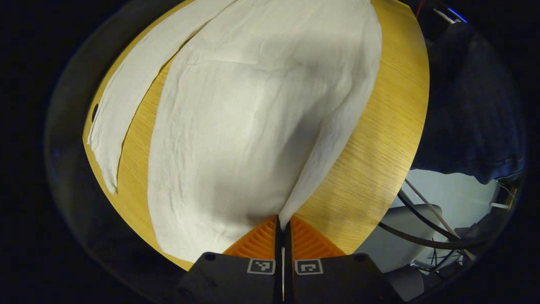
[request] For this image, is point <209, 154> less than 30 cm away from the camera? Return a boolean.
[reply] True
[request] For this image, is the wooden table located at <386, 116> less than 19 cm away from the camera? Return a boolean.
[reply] True
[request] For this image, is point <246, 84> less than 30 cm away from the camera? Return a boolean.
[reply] True
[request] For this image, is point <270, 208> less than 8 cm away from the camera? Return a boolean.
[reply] False
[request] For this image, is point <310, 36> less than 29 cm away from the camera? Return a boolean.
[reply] True
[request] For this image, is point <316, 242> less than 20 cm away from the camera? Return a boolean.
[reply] True
